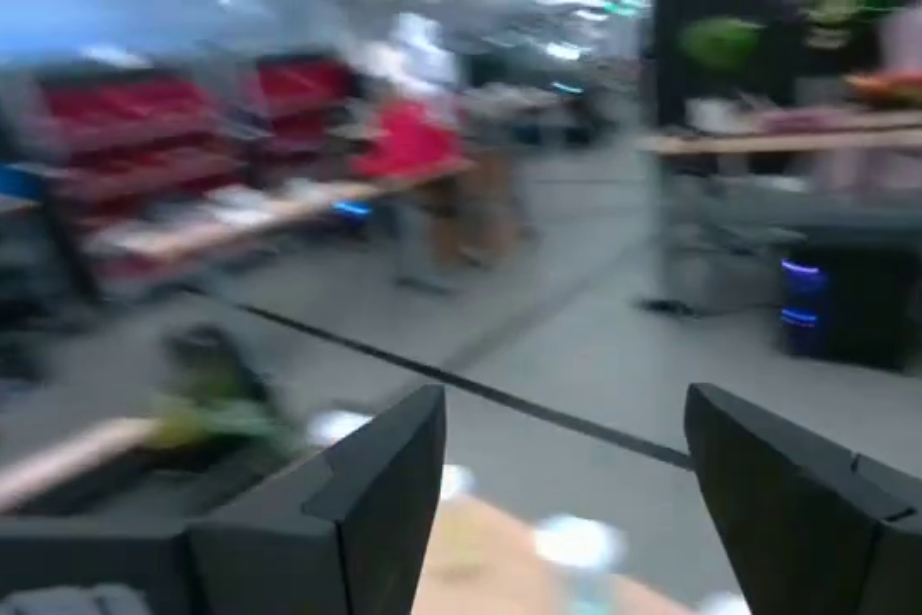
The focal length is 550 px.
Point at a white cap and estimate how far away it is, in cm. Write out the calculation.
Location: (579, 544)
Endpoints: (574, 567), (583, 520)
Apparent size = sqrt((583 - 574)^2 + (567 - 520)^2) = 48 px
Real size ≈ 2.1 cm
Depth = focal length * real size / apparent size = 550 * 2.1 / 48 = 24.1 cm
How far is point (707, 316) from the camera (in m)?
2.680
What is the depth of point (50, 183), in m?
3.557
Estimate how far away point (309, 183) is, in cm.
295.2
